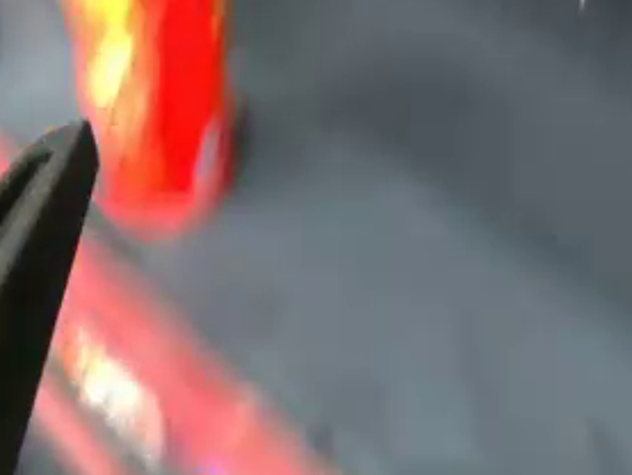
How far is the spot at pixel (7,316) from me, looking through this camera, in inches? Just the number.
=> 3.6
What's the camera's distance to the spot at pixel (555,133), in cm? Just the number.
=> 42.0
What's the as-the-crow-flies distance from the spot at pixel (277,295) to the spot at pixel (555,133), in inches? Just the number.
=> 7.6
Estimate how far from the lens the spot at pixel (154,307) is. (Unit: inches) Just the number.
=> 13.1
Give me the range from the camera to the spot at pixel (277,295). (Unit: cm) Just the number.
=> 34.0
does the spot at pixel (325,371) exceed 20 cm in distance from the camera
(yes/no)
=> yes
